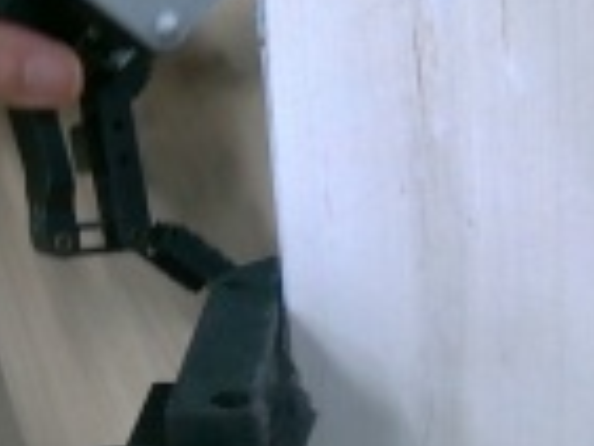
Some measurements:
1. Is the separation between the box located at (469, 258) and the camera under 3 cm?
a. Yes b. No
b.
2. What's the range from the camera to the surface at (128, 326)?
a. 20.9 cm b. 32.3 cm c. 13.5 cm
b.
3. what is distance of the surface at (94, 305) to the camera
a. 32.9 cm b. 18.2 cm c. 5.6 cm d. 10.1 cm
a.
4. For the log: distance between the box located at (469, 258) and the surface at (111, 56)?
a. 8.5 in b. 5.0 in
a.
